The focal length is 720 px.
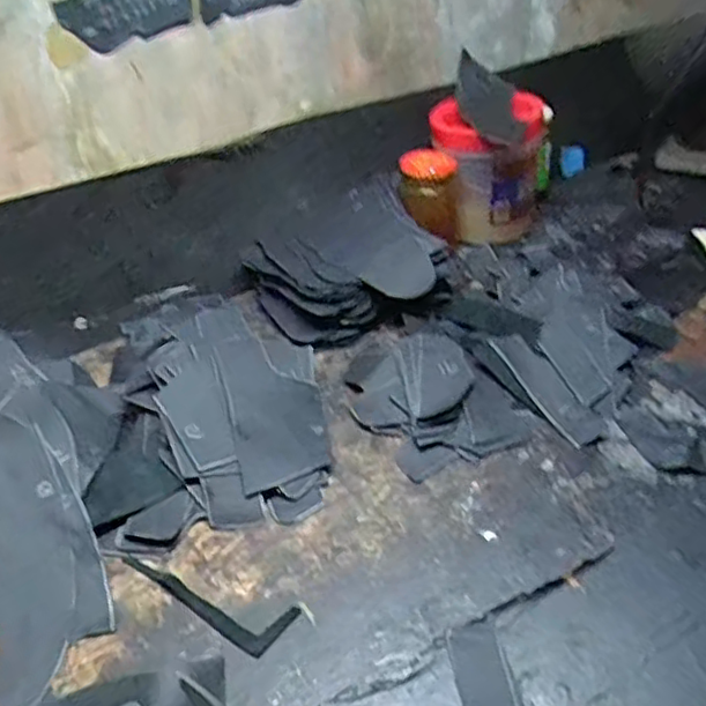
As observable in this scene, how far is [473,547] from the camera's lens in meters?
0.495

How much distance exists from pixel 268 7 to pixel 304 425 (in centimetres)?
42.9

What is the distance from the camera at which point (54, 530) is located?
0.506 meters

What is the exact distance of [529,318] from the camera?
0.658m

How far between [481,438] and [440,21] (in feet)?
1.635

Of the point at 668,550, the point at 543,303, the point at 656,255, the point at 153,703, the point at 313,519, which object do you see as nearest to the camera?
the point at 153,703

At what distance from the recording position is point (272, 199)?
802 mm

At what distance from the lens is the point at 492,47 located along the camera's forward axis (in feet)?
2.753

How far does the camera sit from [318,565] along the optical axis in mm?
493

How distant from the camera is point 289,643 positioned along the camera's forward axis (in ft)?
1.468

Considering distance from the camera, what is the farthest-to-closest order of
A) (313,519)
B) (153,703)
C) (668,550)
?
(313,519)
(668,550)
(153,703)

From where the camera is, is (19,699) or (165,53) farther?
(165,53)

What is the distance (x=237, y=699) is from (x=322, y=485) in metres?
0.172

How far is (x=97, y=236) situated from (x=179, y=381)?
0.862 ft

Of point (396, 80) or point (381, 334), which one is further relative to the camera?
point (396, 80)

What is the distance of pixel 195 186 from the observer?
2.505 ft

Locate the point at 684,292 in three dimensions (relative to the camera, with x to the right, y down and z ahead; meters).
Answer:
(0.327, -0.059, 0.710)

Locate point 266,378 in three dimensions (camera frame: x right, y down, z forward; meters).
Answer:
(-0.069, 0.020, 0.579)

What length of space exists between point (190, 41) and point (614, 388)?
51.1 centimetres

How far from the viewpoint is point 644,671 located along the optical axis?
16.22 inches

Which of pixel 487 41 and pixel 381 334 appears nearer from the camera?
pixel 381 334

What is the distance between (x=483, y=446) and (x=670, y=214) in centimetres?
49.8

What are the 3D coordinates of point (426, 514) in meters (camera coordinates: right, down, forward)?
(0.053, 0.117, 0.521)
